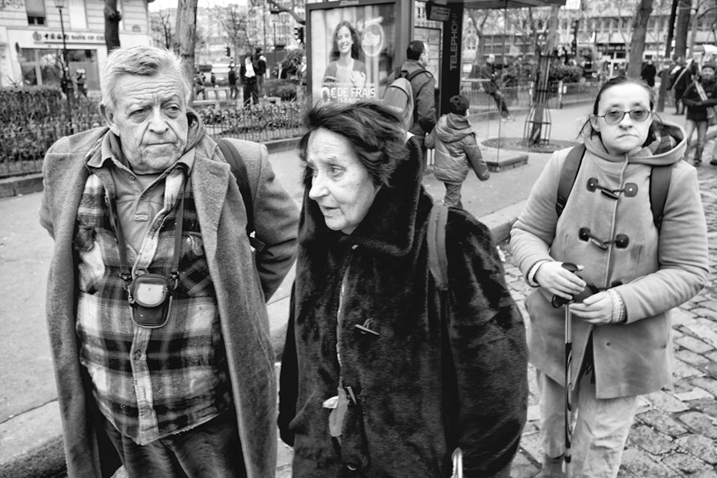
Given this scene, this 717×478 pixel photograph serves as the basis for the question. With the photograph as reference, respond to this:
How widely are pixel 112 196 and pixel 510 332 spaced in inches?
54.5

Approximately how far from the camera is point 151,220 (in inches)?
80.0

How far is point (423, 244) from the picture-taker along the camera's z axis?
64.9 inches

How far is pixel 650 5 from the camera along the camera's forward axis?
55.9ft

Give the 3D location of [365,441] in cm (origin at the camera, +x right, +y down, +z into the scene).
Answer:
(2, 59, 175)

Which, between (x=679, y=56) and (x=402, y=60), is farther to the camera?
(x=679, y=56)

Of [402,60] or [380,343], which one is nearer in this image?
[380,343]

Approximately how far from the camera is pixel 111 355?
2062 millimetres

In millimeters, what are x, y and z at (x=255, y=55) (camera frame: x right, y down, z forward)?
(-4190, -7480, 24312)

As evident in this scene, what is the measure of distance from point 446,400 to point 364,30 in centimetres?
800

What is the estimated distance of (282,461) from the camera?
10.8 ft

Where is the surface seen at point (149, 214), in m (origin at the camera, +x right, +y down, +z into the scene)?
(-0.72, -0.08, 2.04)

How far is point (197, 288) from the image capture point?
205 cm

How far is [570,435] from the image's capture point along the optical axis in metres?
2.69

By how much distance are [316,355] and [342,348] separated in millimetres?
142

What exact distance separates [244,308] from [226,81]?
1510 inches

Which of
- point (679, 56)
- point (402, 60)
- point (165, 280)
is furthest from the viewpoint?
point (679, 56)

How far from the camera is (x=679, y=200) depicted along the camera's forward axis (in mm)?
2279

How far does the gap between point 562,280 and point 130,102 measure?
174cm

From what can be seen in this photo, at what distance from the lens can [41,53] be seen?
124ft

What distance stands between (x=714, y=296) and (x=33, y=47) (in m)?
41.7

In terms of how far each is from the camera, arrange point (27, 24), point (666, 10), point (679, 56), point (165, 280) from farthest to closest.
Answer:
point (666, 10)
point (27, 24)
point (679, 56)
point (165, 280)

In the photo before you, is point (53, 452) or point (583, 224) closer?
point (583, 224)
